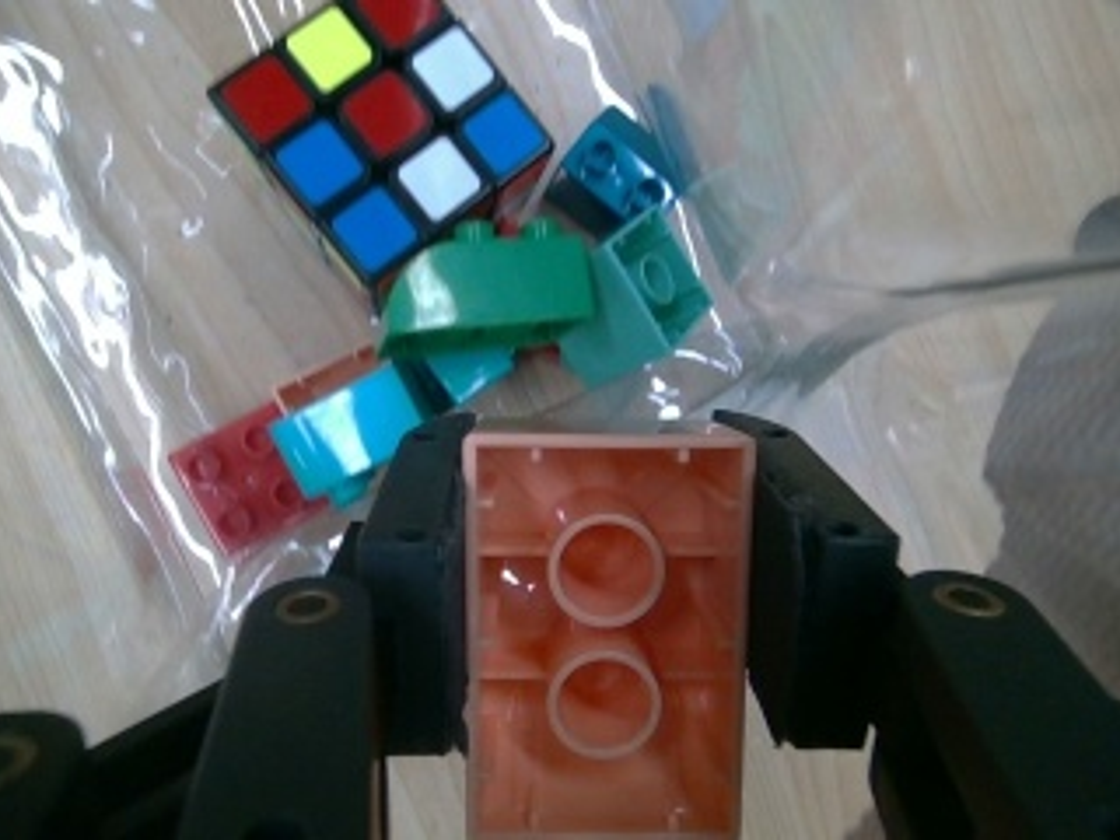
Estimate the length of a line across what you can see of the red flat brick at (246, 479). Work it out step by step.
Real size ≈ 3.2 cm
Edges: (221, 429), (276, 538)
Size in the image = √((276 − 221)² + (538 − 429)²) = 122 px
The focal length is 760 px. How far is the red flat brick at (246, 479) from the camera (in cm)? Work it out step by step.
Distance = focal length × real size ÷ size in the image = 760 × 3.2 ÷ 122 = 19.9 cm
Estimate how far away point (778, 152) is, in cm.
24.5
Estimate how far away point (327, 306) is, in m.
0.223
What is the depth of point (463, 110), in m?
0.172
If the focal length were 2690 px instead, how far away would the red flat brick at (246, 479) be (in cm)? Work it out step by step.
Distance = focal length × real size ÷ size in the image = 2690 × 3.2 ÷ 122 = 70.6 cm
